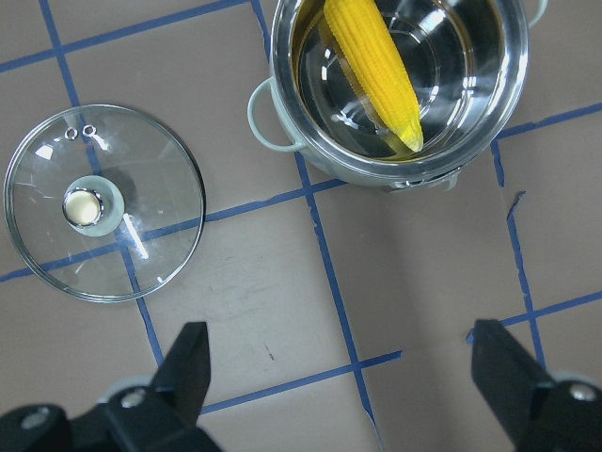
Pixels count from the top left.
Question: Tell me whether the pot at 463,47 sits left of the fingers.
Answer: no

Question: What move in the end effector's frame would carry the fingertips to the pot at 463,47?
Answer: 5.8 inches to the right, 6.3 inches up, 14.2 inches forward

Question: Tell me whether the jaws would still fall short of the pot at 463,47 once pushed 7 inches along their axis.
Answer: yes

